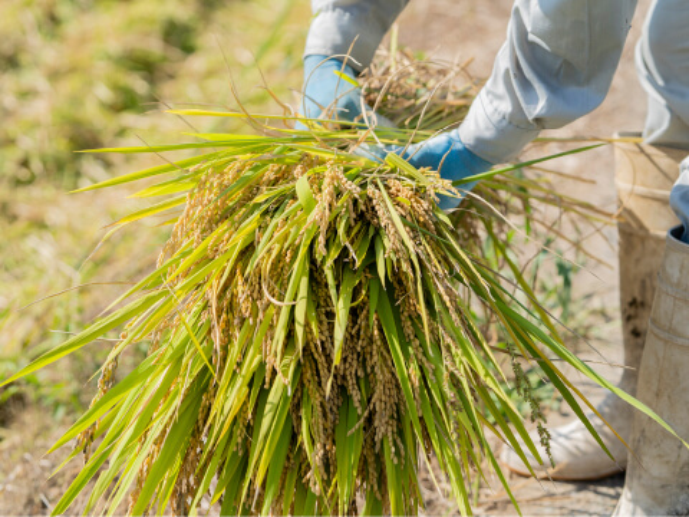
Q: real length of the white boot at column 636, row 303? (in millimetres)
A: Around 392 mm long.
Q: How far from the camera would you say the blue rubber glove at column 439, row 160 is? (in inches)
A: Around 42.0 in.
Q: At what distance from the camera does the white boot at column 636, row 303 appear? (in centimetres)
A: Roughly 122.8 cm.
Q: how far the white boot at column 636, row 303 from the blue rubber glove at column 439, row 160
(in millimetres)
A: Straight line: 329 mm.
